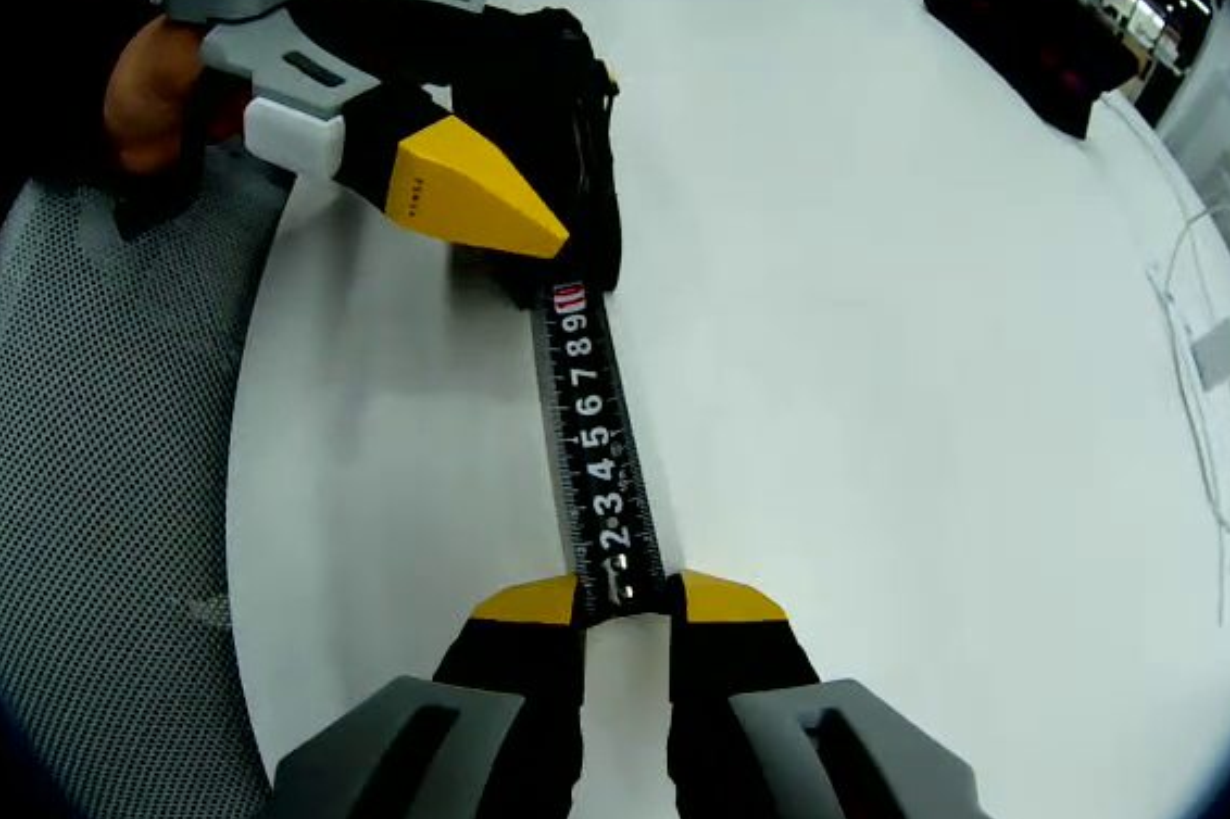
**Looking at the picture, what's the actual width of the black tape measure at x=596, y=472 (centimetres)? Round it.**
2 centimetres

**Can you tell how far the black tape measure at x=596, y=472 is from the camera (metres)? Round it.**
0.12 metres

